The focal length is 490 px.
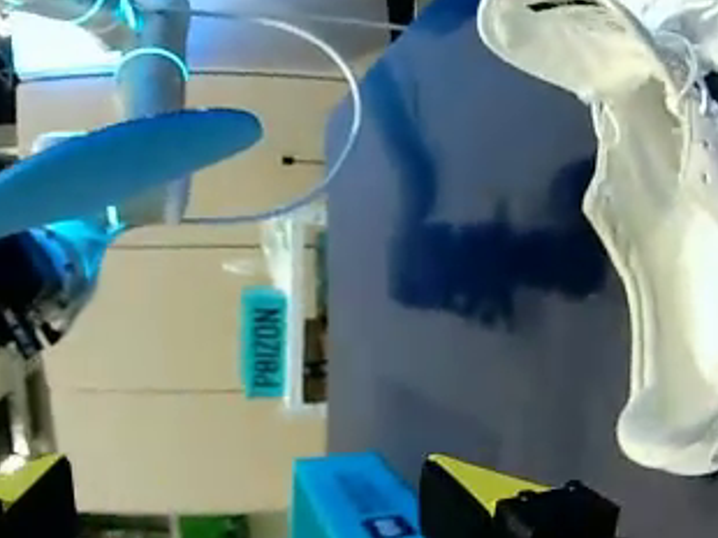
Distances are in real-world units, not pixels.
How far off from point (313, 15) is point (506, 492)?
2.465m

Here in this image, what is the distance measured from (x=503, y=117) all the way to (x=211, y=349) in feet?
7.139

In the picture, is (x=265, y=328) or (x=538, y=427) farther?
(x=265, y=328)

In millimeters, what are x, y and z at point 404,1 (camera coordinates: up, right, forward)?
(1351, 291, 2240)

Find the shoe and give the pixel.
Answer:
(695, 244)

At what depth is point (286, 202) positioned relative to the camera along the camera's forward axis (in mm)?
2207

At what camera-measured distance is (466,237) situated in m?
0.531

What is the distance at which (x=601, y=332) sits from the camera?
337 mm

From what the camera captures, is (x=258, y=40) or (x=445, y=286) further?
(x=258, y=40)

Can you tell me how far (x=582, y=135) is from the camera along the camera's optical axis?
0.349 metres

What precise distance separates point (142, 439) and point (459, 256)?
2367 millimetres

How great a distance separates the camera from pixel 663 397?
0.186m

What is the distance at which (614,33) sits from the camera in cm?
17.4

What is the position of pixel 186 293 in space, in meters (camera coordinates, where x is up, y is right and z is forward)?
(-0.118, -0.831, 2.264)

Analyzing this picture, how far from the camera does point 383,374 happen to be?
758mm

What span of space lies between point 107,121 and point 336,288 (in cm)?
149.9

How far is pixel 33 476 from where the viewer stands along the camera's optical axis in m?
0.073

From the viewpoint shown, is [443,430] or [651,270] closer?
[651,270]
